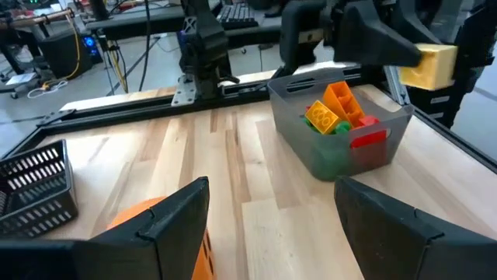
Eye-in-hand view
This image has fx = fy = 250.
the yellow brick at (x=429, y=77) lateral offset from the jaws (inches; use signs: + is left): -5.2
sideways alignment to the black basket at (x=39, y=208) (inches; use signs: + is left): 10.2
forward reach from the jaw tips to the black basket (inches): 5.9
